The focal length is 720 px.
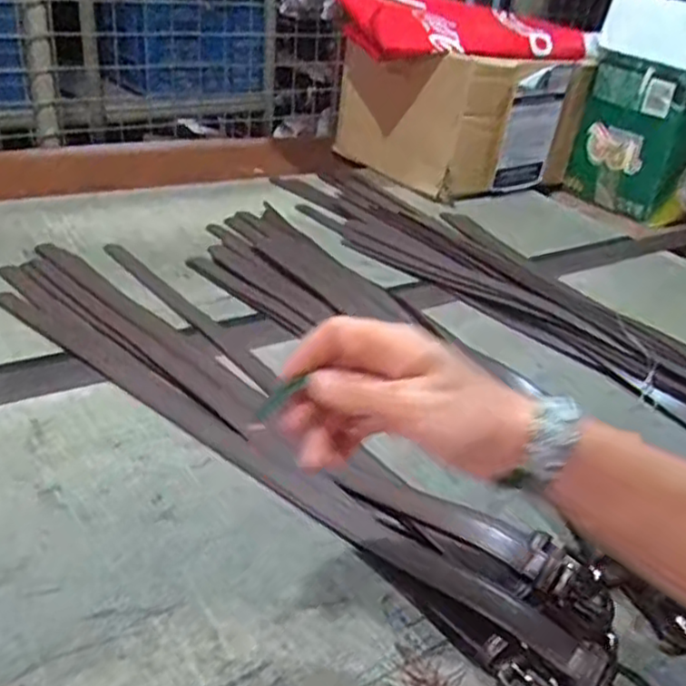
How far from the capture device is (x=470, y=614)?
0.479 m

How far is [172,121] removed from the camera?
2.314m

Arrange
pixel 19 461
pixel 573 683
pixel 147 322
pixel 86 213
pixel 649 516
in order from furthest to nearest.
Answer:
pixel 86 213
pixel 147 322
pixel 19 461
pixel 573 683
pixel 649 516

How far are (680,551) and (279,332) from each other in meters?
0.492

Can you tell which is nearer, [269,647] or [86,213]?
[269,647]

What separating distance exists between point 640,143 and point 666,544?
1009 millimetres

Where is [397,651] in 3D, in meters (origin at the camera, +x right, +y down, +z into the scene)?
(0.035, 0.199, 0.467)

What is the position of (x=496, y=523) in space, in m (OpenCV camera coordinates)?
(0.114, 0.134, 0.537)

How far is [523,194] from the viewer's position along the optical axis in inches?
49.50

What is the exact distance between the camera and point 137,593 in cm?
48.6

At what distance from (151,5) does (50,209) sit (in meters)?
1.395

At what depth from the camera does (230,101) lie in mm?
2264

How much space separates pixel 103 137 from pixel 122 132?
93 millimetres

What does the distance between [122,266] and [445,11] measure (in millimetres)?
689

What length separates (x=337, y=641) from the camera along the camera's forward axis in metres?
0.469

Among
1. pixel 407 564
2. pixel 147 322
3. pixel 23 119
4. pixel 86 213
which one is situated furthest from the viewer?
pixel 23 119

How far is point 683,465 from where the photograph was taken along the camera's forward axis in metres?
0.373

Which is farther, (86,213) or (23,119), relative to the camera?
(23,119)

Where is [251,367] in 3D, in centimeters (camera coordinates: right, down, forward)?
(-9.2, 2.5, 72.9)

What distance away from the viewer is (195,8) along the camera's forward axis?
7.040ft

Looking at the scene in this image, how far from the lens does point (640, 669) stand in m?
0.480

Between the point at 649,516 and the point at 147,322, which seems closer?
the point at 649,516

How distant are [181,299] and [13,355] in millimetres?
195
